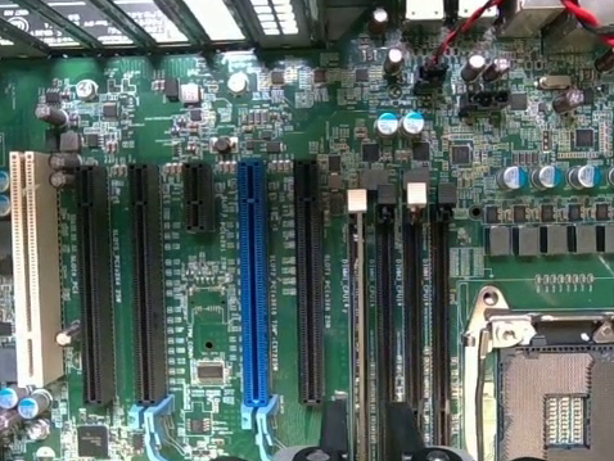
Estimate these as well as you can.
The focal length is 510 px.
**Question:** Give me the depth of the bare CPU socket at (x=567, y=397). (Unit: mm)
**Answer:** 186 millimeters

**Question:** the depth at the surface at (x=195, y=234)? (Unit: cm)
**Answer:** 19.6 centimeters

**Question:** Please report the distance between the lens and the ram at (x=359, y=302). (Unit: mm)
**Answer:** 190 millimeters

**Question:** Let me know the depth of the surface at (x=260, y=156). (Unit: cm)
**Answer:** 19.3 centimeters

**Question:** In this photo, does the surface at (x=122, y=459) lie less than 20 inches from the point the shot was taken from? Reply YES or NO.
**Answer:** YES

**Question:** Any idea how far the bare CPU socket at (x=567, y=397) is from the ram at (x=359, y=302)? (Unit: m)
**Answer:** 0.087 meters

